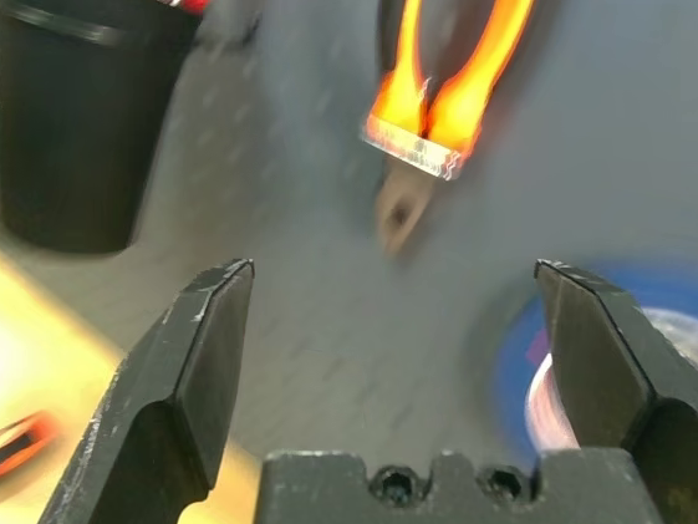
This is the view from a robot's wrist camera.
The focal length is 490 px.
far object pixel (x=556, y=331) vs pixel (x=21, y=100):
pixel (x=21, y=100)
depth of pixel (x=178, y=422):
3.2 in
dist pixel (x=138, y=111) to pixel (x=616, y=19):
7.2 in
extra camera distance pixel (x=337, y=121) compared to pixel (x=161, y=96):
1.6 in
depth to pixel (x=138, y=111):
7.8 in
pixel (x=616, y=19) camera distance:
6.6 in
